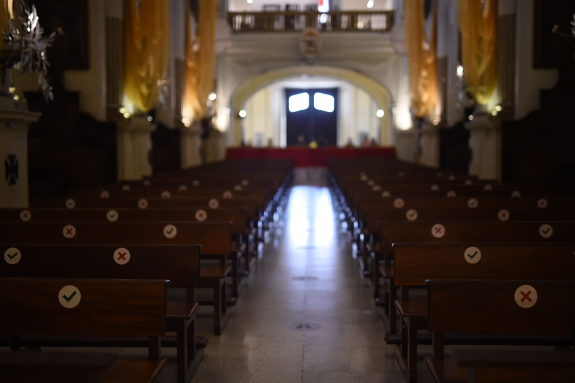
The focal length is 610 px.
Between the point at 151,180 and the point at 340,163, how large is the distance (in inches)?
312

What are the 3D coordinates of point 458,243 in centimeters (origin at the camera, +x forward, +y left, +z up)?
(304, -86, -26)

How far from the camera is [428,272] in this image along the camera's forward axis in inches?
115

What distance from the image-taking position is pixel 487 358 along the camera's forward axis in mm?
1693

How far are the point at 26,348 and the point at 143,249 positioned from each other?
0.70 metres

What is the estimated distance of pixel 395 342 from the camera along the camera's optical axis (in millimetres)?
3391

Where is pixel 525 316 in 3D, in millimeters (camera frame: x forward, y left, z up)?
(2262, -889, -467)

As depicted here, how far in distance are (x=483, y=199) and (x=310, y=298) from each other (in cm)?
177

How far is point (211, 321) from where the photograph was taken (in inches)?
159

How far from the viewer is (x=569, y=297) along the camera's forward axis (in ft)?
7.38

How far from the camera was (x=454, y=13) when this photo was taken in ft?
43.8

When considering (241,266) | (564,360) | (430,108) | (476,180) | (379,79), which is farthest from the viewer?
(379,79)

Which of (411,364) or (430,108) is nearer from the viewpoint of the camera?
(411,364)

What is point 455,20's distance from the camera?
1329 cm

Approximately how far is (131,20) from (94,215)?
6.16 m

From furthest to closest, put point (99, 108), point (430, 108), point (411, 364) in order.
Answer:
point (430, 108), point (99, 108), point (411, 364)

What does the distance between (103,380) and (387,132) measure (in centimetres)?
2380

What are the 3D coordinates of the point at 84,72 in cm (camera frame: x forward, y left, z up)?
(952, 319, 187)

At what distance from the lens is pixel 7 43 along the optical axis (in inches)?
198

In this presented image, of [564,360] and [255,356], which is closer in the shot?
[564,360]

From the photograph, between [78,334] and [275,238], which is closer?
[78,334]

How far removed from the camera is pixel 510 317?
89.1 inches

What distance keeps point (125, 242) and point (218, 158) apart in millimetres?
16909
